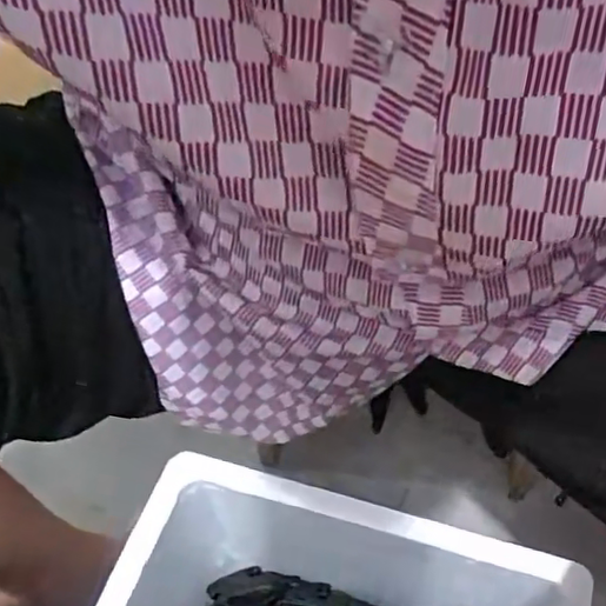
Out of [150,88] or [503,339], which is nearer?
[150,88]

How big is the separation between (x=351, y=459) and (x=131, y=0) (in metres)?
0.569

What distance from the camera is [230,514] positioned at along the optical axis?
0.528 metres

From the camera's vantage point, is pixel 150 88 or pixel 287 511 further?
pixel 287 511

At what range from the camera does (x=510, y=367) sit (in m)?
0.346

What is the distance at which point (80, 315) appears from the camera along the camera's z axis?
442 mm

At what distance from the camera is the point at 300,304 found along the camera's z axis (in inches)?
14.79

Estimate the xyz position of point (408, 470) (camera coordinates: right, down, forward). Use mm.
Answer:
(111, 176, 718)

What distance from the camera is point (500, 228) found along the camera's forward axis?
228mm

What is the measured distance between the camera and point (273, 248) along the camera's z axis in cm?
34.4

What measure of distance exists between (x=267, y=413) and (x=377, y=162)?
0.842 ft

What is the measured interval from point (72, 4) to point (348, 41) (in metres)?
0.071

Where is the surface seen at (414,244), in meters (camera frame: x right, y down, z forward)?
(0.039, -0.018, 0.250)

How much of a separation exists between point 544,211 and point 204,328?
24.2 centimetres

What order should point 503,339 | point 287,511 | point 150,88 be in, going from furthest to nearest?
point 287,511, point 503,339, point 150,88

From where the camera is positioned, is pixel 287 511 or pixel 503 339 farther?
pixel 287 511

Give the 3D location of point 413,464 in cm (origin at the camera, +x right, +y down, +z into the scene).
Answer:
(11.6, 17.0, 71.9)

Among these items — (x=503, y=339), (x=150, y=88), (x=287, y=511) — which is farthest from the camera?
(x=287, y=511)

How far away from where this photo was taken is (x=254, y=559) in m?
0.575

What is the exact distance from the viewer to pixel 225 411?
444mm

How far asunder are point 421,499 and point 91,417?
15.24 inches

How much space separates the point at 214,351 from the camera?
43.1cm

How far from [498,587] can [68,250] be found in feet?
1.165
